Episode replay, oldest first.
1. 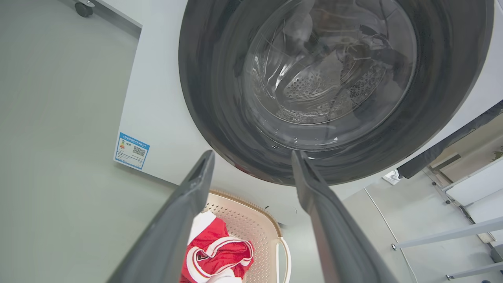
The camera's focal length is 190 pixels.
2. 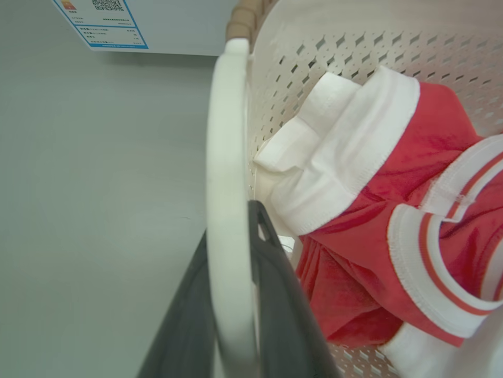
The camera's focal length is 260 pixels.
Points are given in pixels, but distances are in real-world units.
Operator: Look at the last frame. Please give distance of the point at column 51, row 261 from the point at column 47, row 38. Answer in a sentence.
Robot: The vector from the point at column 51, row 261 to the point at column 47, row 38 has a length of 219 millimeters.
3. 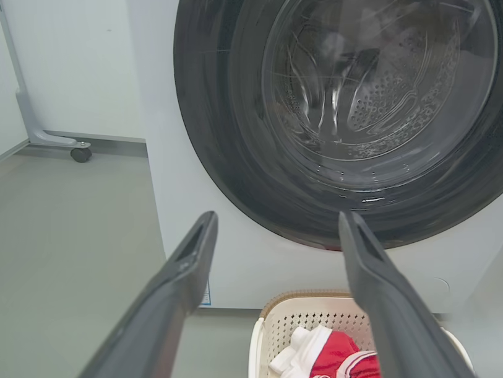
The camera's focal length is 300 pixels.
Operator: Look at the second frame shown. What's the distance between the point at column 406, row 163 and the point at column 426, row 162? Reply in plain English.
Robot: Straight-line distance, the point at column 406, row 163 to the point at column 426, row 162: 12 millimeters.
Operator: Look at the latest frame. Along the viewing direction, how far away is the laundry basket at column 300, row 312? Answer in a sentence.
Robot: The estimated depth of the laundry basket at column 300, row 312 from the camera is 501 millimeters.
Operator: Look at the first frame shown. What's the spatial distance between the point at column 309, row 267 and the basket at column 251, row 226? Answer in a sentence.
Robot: The estimated distance from the basket at column 251, row 226 to the point at column 309, row 267 is 353 millimeters.
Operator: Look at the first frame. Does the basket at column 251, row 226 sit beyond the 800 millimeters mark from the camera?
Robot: No.
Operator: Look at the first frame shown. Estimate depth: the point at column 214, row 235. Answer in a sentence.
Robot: The camera is separated from the point at column 214, row 235 by 460 millimeters.
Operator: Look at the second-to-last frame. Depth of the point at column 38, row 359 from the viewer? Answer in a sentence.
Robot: From where the picture was taken, the point at column 38, row 359 is about 207 millimeters away.
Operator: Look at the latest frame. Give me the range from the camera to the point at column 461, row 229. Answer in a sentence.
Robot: In camera coordinates, the point at column 461, row 229 has a depth of 478 millimeters.
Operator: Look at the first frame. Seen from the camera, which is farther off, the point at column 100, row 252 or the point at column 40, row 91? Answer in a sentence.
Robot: Out of the point at column 100, row 252 and the point at column 40, row 91, the one further from the camera is the point at column 40, row 91.
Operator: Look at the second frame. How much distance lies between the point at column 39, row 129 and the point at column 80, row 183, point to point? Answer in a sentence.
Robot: The vector from the point at column 39, row 129 to the point at column 80, row 183 has a length of 65 millimeters.
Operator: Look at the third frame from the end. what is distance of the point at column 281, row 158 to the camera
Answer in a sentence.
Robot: The point at column 281, row 158 lies at roughly 429 millimeters from the camera.
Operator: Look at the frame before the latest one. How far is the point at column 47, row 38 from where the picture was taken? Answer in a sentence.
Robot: From where the picture was taken, the point at column 47, row 38 is about 239 millimeters away.
